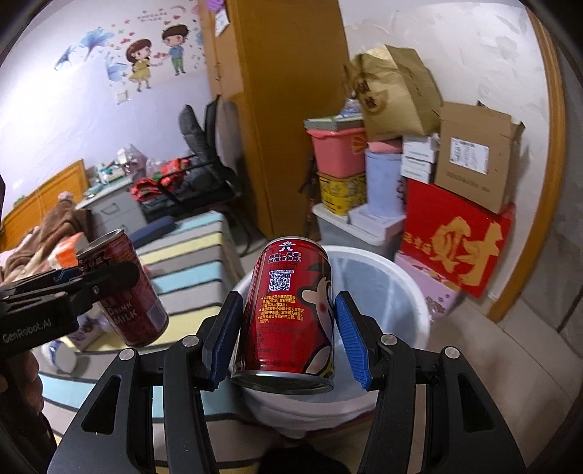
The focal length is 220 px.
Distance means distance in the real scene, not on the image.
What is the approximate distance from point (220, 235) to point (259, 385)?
378 millimetres

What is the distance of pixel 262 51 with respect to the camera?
0.653m

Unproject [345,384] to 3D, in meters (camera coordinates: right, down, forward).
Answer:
(0.072, 0.172, 0.224)

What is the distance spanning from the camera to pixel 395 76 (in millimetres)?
453

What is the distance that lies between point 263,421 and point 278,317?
0.163 metres

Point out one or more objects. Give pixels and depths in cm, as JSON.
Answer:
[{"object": "white trash bin", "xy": [412, 291], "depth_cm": 23.3}, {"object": "red box", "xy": [455, 243], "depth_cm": 57.5}]

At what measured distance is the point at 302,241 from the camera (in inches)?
5.11

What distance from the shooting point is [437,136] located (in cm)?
50.3

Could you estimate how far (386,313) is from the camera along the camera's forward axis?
0.952 ft

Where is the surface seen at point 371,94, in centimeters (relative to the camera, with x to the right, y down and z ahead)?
(27.0, -46.6, 56.0)

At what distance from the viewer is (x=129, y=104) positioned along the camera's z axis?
3.426ft

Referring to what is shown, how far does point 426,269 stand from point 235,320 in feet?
2.717

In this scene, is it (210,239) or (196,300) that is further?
(210,239)

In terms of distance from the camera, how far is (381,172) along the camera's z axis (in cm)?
73.9

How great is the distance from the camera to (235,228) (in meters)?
1.427

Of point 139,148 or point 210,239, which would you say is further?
point 139,148

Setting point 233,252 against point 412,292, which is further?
point 233,252

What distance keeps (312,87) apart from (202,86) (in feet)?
3.033
